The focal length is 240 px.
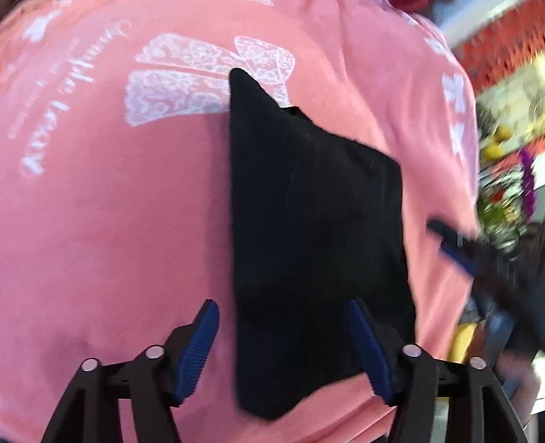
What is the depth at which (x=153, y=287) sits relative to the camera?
0.144 meters

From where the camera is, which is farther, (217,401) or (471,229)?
(471,229)

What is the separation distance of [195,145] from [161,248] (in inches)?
3.60

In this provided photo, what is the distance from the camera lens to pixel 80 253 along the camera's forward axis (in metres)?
0.127

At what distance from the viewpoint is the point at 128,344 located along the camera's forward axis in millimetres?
125

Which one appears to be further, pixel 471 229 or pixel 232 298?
pixel 471 229

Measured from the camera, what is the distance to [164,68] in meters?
0.211

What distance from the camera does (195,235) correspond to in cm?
17.0

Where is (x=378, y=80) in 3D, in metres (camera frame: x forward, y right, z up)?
(0.465, 0.245, 0.343)

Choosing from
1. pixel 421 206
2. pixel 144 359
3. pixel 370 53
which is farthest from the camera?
pixel 370 53

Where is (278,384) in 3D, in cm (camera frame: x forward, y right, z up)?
(15.2, 0.3, -12.2)

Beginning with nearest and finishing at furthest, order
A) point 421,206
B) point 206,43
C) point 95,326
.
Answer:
point 95,326 → point 206,43 → point 421,206

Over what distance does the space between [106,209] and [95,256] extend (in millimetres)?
33

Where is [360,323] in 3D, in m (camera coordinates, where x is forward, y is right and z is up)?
(0.091, 0.037, -0.043)

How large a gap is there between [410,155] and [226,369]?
47.7 centimetres

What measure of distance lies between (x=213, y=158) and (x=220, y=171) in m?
0.014

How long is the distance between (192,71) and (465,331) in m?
1.048

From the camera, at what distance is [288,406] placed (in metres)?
0.152

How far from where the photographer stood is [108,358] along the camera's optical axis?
0.381 ft

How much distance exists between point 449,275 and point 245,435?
41.3 centimetres

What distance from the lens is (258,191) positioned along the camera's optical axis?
180 mm

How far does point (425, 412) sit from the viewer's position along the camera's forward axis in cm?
3.9

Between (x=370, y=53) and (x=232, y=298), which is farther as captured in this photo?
(x=370, y=53)
